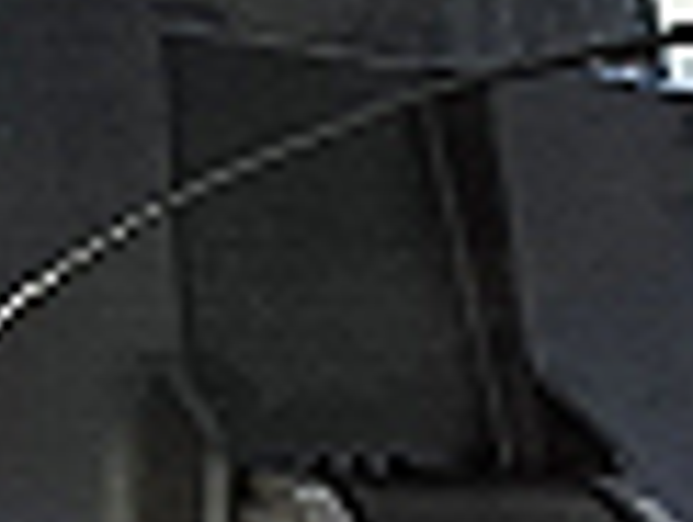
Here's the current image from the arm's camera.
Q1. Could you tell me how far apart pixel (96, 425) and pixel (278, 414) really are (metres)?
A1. Roughly 0.103 meters.

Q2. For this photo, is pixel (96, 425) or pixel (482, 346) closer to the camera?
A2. Going with pixel (96, 425).

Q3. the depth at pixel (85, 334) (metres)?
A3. It's 0.425 meters away.

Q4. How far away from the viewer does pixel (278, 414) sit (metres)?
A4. Depth: 0.487 meters.

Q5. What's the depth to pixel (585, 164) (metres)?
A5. Roughly 0.617 meters.

